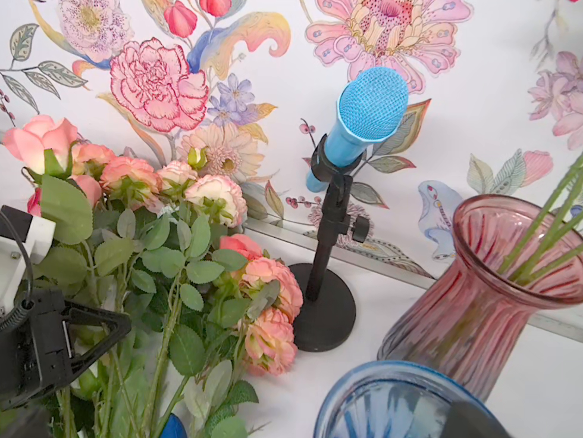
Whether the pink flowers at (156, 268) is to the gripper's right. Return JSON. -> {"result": false}
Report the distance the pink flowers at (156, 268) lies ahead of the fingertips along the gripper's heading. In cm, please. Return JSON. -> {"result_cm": 30.5}
